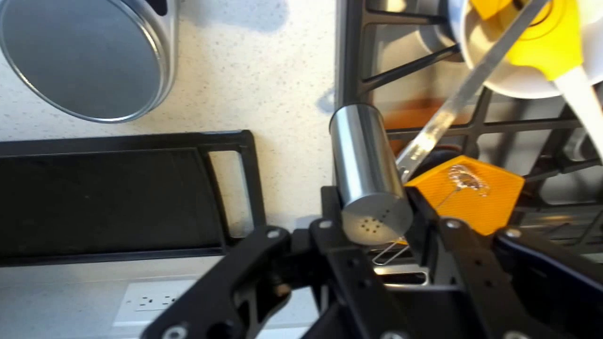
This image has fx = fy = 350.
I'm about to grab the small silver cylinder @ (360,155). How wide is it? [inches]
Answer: Best guess: 1.1 inches.
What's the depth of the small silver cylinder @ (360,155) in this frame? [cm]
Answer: It's 16.2 centimetres away.
